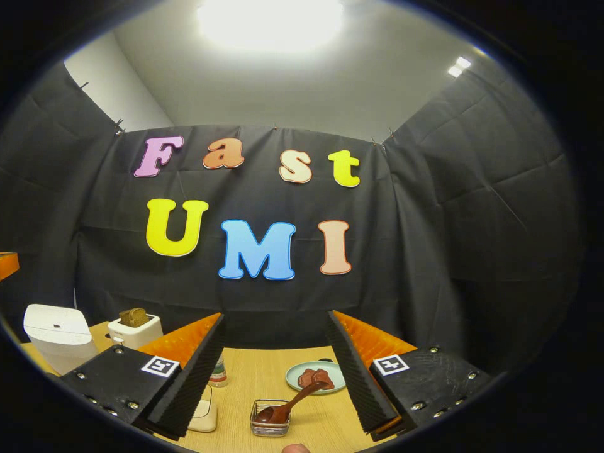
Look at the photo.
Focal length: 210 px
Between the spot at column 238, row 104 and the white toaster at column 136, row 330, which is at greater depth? spot at column 238, row 104
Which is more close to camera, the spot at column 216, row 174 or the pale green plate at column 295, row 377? pale green plate at column 295, row 377
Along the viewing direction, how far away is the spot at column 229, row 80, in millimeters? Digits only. 1742
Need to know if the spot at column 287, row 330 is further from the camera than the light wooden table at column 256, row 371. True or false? True.
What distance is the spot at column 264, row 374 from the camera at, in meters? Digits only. 0.486
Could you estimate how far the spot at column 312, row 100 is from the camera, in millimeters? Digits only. 2028
